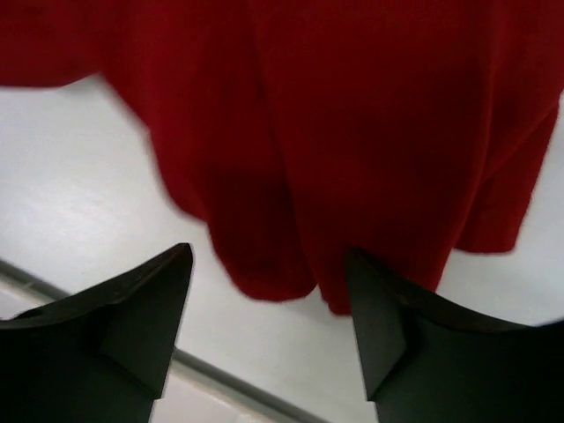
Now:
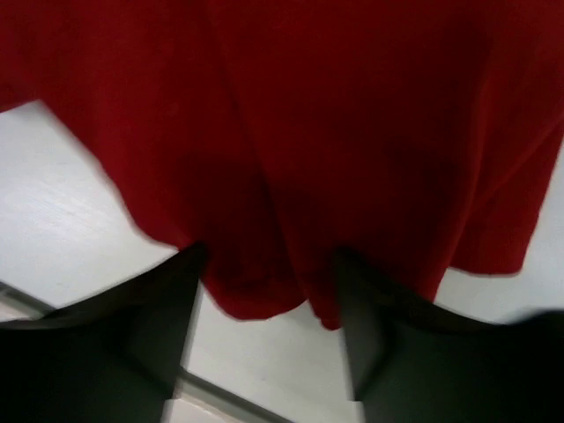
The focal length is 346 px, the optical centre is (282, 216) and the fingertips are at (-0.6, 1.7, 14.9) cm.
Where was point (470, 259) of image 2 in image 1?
[468, 239]
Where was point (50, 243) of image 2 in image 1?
[77, 233]
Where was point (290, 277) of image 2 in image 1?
[303, 266]
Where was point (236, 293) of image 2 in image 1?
[252, 275]
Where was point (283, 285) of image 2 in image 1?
[296, 272]
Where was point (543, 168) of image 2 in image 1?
[538, 149]
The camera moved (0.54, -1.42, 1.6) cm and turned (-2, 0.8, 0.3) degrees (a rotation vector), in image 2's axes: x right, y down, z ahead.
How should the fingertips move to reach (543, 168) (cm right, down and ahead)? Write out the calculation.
In image 1: (538, 149)
Lens distortion: small
Corrected for the turn = (538, 149) rotated by (2, -0.8, -0.3) degrees = (532, 136)
Shift in y = 136 - 168 = -32 px
Pixels from centre = 136 - 216 = -80 px
Depth = (focal length * move down - pixels from centre * move ahead) / shift = (346 * (-1.42) - (-80) * 1.6) / (-32) = (-491.32 - (-128)) / (-32) = -363.32 / (-32) = 11.4 cm
Right of the camera = (x - centre x) * depth / focal length = (543 - 282) * 11.4 / 346 = 8.6 cm
Down from the camera = (y - centre y) * depth / focal length = (168 - 216) * 11.4 / 346 = -1.6 cm
Offset = (right, down, depth) - fingertips = (8.6, -1.6, 11.4) - (-0.6, 1.7, 14.9) = (9.2, -3.3, -3.5) cm
Between the fingers? no
